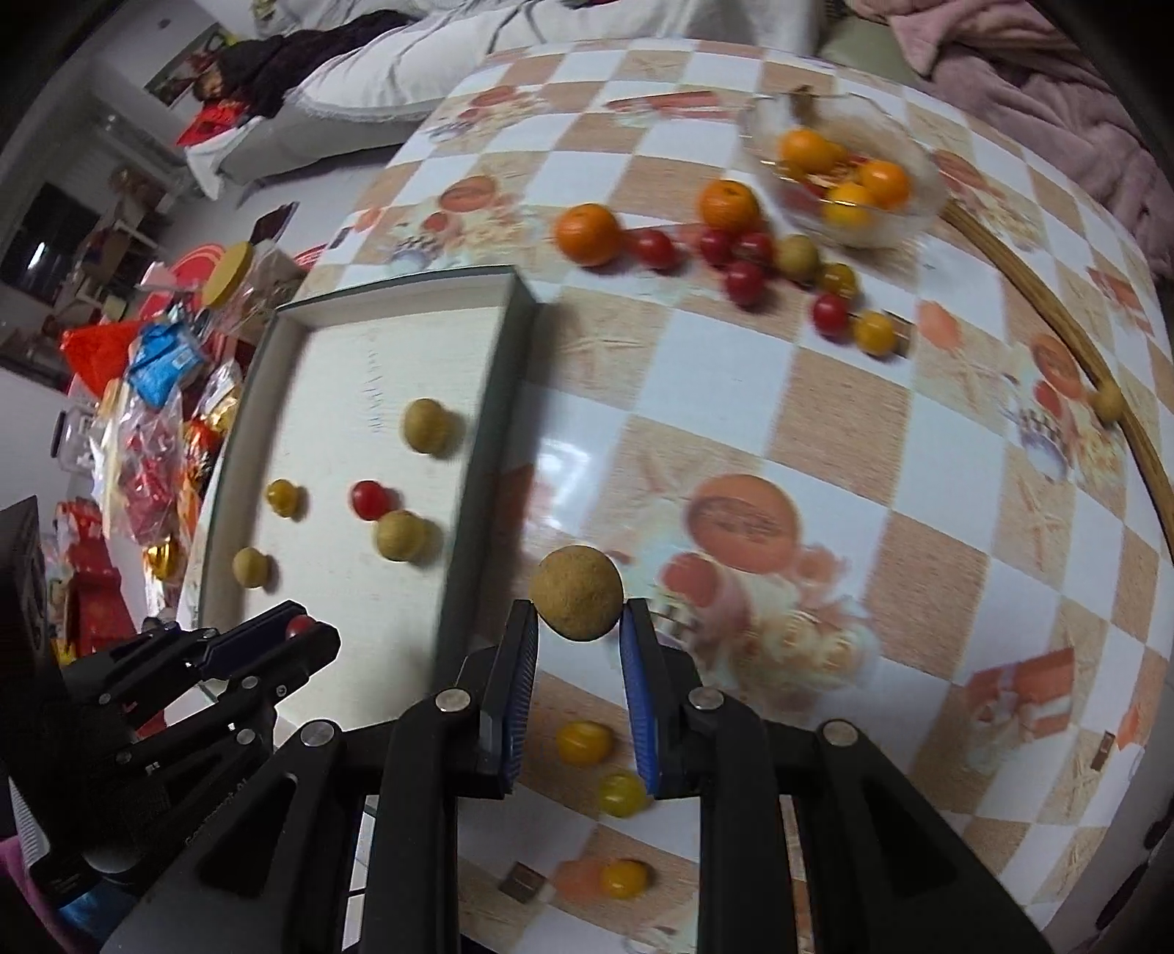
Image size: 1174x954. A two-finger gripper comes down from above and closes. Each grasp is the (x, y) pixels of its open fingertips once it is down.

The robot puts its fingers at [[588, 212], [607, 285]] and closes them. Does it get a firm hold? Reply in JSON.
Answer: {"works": true}

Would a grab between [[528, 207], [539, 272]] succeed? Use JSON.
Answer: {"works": false, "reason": "misses"}

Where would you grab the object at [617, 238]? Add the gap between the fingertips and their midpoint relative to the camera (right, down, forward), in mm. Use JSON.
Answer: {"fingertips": [[582, 301], [622, 203]], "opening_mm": 78, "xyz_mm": [16, -141, 224]}

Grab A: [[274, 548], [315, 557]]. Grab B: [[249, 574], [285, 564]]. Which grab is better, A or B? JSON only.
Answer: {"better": "B", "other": "finger_hits_object"}

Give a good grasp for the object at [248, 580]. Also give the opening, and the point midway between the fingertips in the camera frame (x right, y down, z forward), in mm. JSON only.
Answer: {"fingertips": [[249, 607], [282, 526]], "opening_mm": 69, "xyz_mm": [-211, 46, 251]}

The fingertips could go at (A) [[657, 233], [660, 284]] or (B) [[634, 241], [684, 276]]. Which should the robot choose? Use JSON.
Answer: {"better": "A", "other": "blocked"}

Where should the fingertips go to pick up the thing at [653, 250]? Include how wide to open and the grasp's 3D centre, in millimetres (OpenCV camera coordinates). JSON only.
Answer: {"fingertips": [[650, 223], [676, 294]], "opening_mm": 57, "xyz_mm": [47, -133, 216]}

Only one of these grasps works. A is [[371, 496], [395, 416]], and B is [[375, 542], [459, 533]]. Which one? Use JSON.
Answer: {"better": "B", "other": "misses"}

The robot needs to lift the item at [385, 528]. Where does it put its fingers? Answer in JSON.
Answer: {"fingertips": [[406, 583], [423, 493]]}

